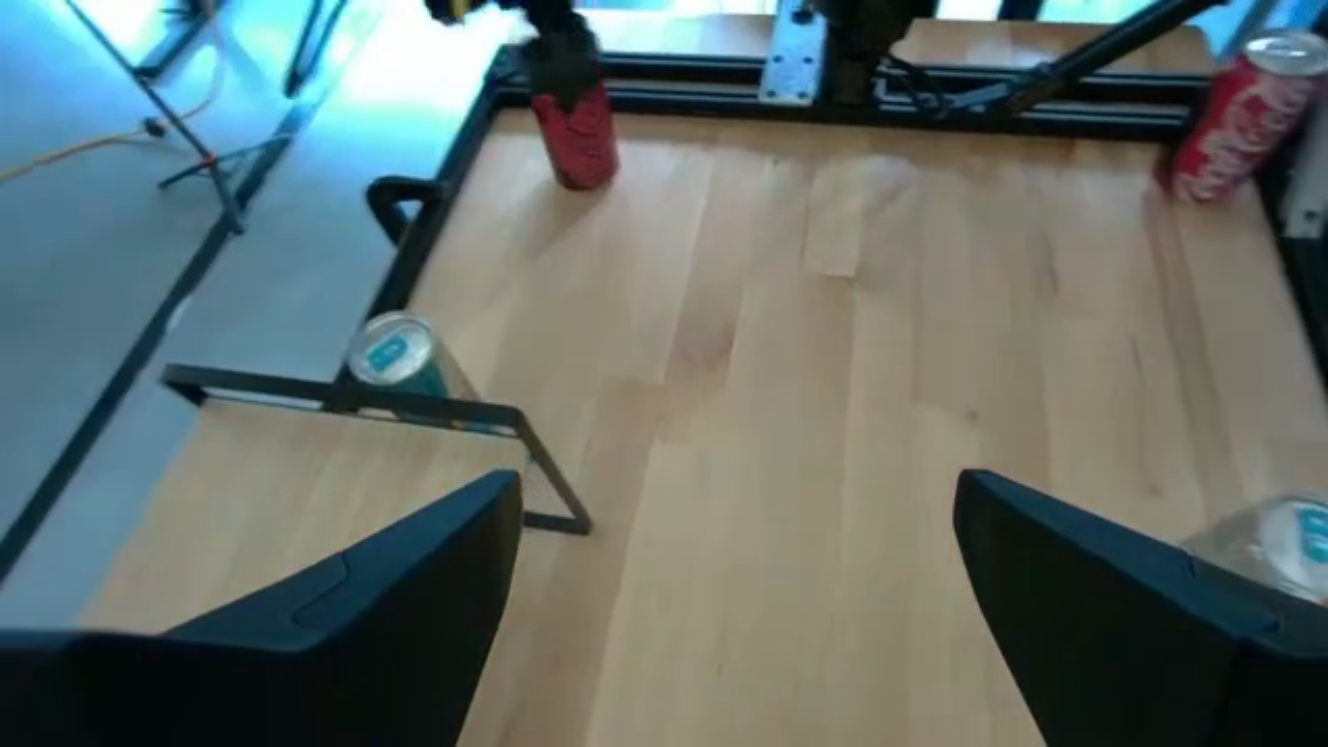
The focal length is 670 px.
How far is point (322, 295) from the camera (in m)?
1.734
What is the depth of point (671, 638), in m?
0.431
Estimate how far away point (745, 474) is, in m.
0.484
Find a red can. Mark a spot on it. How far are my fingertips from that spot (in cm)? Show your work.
Where the fingertips would meet: at (732, 497), depth ≈ 11.0 cm
Red can: at (1266, 86), depth ≈ 47.6 cm
Ahead = object depth − fingertip depth = 47.6 − 11.0 = 36.6 cm
Right of the fingertips ≈ 41.7 cm
Down from the fingertips ≈ -23.0 cm
Straight-line distance = √(ahead² + right² + down²) = √(36.6² + 41.7² + (-23.0)²) = 60.1 cm
